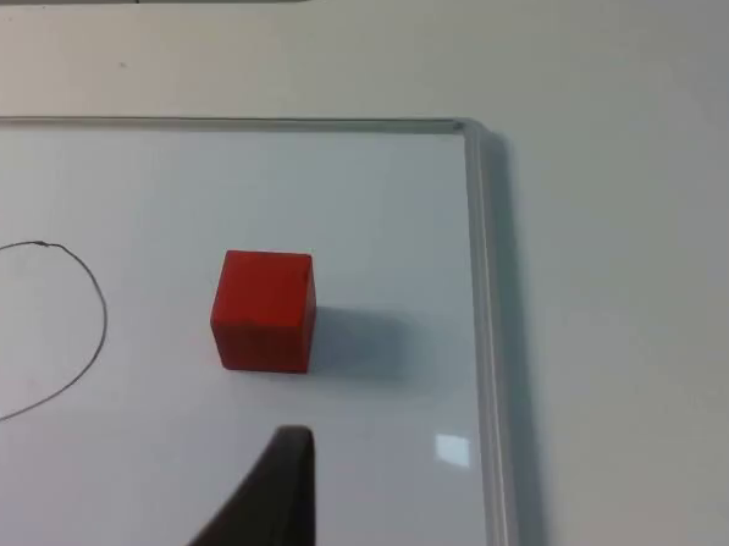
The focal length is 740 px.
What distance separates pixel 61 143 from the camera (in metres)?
0.580

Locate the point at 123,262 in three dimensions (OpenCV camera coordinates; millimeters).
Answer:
(-160, -7, 496)

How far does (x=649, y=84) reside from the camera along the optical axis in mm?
613

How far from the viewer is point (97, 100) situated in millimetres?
622

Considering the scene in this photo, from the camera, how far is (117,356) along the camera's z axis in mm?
446

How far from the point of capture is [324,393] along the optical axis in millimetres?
425

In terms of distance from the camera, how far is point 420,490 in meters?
0.385

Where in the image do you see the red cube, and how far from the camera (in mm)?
(264,310), 399 mm

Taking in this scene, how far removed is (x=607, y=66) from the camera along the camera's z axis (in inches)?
24.85

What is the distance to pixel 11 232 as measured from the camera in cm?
51.7

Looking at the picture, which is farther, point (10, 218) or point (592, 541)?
point (10, 218)

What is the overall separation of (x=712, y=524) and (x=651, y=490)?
3.1cm

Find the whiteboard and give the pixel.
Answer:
[368,219]

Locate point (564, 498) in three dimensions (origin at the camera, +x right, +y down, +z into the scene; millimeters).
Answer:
(103, 116, 385)

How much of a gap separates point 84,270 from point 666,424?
36.8 cm

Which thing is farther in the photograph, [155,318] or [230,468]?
[155,318]

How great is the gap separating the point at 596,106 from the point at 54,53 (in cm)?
46.9

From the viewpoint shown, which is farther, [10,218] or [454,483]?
[10,218]

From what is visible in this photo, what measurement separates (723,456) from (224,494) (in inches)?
14.75
